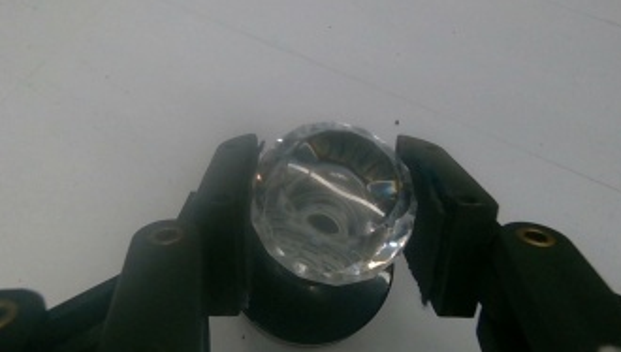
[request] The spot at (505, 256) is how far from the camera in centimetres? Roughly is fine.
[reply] 7 centimeters
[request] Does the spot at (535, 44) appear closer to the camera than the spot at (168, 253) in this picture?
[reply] No
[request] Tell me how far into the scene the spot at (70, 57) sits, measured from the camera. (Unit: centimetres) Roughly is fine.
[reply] 18 centimeters
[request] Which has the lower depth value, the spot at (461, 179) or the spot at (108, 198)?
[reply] The spot at (461, 179)
